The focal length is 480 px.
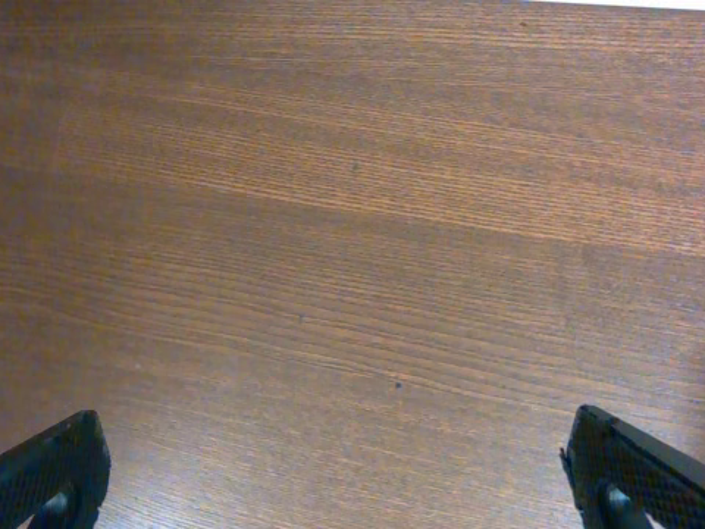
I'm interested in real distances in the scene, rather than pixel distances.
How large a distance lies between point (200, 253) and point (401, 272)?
139 mm

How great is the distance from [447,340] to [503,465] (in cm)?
8.3

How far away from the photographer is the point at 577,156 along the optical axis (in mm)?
299

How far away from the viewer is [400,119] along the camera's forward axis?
316mm

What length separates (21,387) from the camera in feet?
1.117

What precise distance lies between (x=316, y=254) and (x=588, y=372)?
0.603 feet

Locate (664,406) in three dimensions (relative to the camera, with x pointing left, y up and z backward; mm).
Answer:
(-185, -84, -284)

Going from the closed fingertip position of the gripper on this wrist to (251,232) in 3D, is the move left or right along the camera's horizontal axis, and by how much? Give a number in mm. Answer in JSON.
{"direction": "left", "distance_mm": 65}

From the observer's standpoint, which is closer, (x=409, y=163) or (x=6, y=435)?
(x=409, y=163)

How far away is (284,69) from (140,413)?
259mm

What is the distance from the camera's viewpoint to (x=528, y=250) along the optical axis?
300mm

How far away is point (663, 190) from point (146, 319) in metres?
0.346

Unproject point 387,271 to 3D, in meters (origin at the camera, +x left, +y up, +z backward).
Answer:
(-0.022, -0.004, -0.311)

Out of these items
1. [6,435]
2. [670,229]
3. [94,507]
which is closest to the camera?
[94,507]

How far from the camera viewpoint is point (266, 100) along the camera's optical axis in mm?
329

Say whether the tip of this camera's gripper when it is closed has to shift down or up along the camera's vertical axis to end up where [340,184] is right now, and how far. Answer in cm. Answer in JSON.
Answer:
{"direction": "up", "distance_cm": 8.7}

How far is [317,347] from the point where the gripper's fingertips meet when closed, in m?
0.220

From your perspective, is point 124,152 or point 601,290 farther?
point 124,152

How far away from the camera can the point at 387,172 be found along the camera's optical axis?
1.033ft

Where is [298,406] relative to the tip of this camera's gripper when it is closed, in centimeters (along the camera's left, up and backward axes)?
(3.2, -5.9, -21.7)

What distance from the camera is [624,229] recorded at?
0.293 metres

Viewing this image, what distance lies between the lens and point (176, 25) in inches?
13.41

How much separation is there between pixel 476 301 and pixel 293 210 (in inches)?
5.27

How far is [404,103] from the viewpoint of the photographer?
31.6 centimetres

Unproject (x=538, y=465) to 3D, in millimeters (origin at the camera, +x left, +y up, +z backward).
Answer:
(-113, -122, -291)

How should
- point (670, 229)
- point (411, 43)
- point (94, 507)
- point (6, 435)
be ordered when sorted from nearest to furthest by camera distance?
point (94, 507), point (670, 229), point (411, 43), point (6, 435)
